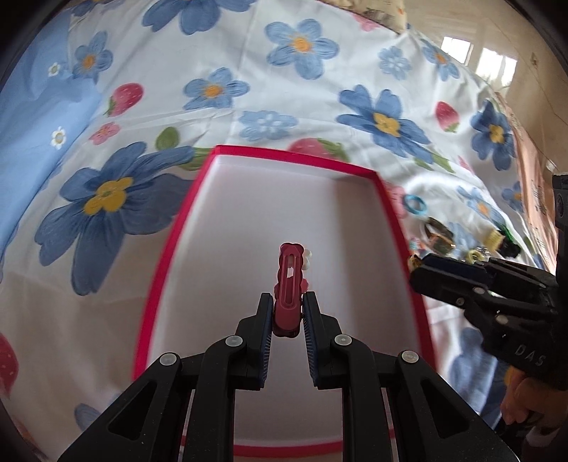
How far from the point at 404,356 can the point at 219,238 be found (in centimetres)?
17.4

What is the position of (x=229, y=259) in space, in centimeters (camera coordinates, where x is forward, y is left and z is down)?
(18.5, 5.0, 1.4)

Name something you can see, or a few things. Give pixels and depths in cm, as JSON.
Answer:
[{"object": "red box", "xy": [391, 220], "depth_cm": 22.6}, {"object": "dark pink hair clip", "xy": [288, 288], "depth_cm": 12.5}]

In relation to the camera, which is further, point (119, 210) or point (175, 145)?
point (175, 145)

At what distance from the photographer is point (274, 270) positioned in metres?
0.19

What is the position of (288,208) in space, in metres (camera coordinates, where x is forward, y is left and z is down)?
(0.232, -0.001, -0.037)

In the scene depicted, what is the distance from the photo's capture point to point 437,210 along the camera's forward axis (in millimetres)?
301

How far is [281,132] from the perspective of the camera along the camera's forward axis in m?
0.37

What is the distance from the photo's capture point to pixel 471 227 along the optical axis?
29.5cm

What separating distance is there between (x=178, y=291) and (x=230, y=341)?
0.336ft

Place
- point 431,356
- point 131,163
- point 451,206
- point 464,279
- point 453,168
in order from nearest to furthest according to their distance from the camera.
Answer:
point 464,279, point 431,356, point 131,163, point 451,206, point 453,168

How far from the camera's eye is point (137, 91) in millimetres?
338

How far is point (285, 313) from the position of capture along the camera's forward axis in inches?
4.53

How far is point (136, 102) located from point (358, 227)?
0.55 m

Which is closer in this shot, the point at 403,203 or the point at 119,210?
the point at 119,210

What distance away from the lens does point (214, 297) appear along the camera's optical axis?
0.16 metres

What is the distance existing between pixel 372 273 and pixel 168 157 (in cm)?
31.4

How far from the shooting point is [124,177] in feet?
0.81
